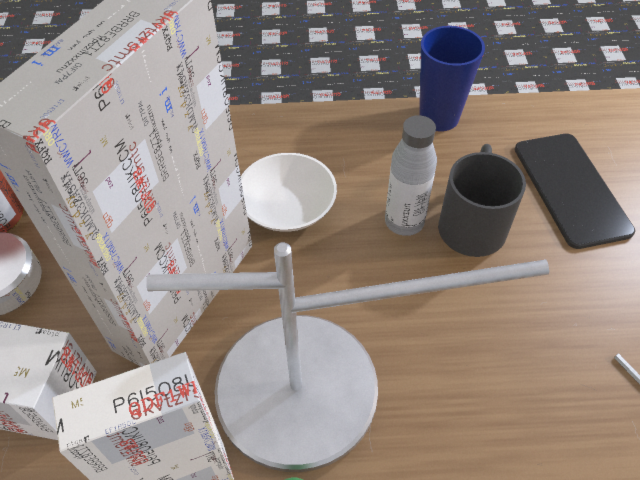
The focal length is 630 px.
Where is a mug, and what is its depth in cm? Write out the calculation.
Pixel: (485, 188)
Opposite edges: (460, 252), (497, 154)
Apparent span = √((497 − 460)² + (252 − 154)²) = 105 px
Actual span ≈ 10.7 cm
Depth = focal length × actual span ÷ apparent span = 630 × 10.7 ÷ 105 = 64.2 cm
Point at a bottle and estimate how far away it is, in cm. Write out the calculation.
Pixel: (411, 177)
Opposite edges: (390, 172), (433, 178)
Apparent span = √((433 − 390)² + (178 − 172)²) = 43 px
Actual span ≈ 4.2 cm
Depth = focal length × actual span ÷ apparent span = 630 × 4.2 ÷ 43 = 61.5 cm
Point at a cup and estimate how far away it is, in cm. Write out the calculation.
Pixel: (448, 78)
Opposite edges: (449, 129), (453, 26)
Apparent span = √((453 − 449)² + (129 − 26)²) = 103 px
Actual span ≈ 11.9 cm
Depth = focal length × actual span ÷ apparent span = 630 × 11.9 ÷ 103 = 72.8 cm
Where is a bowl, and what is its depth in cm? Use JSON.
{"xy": [288, 191], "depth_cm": 71.8}
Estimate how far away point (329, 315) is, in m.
0.628
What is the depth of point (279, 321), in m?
0.608
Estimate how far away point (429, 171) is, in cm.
60.8
